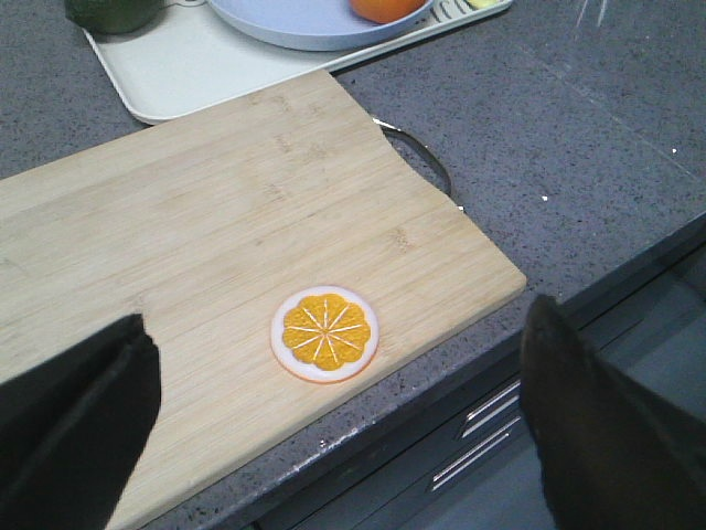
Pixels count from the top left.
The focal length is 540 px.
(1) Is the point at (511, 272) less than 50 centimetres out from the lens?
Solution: Yes
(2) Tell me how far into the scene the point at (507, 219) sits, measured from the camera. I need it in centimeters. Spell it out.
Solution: Thirty-six centimetres
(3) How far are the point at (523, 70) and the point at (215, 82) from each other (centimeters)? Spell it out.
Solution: Twenty-six centimetres
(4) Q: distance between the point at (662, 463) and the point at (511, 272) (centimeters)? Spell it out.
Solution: Twenty-six centimetres
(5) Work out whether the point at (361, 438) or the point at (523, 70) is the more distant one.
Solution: The point at (523, 70)
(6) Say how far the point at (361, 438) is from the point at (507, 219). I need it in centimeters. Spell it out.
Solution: Seventeen centimetres
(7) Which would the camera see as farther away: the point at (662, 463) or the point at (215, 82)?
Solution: The point at (215, 82)
